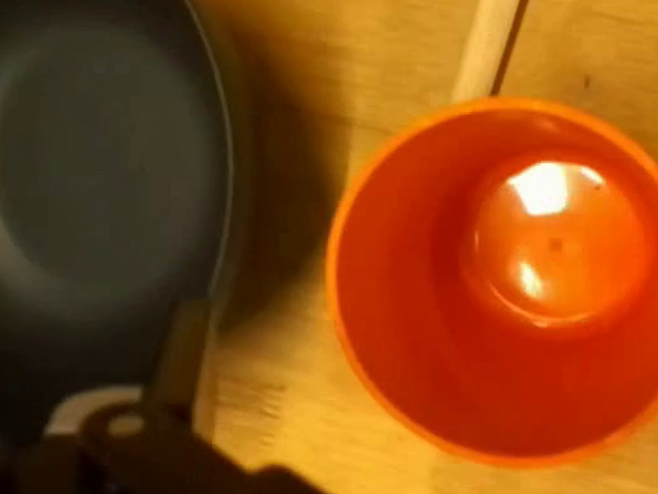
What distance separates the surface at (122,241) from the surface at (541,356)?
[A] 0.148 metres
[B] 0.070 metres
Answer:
A
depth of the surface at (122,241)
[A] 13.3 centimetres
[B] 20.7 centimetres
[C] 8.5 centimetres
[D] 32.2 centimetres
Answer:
D
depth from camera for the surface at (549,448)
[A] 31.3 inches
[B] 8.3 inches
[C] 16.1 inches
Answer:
B
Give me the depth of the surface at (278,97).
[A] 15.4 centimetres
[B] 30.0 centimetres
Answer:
B
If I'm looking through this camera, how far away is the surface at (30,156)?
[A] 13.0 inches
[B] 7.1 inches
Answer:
A
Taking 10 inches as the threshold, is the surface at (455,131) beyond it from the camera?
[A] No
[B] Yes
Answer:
A
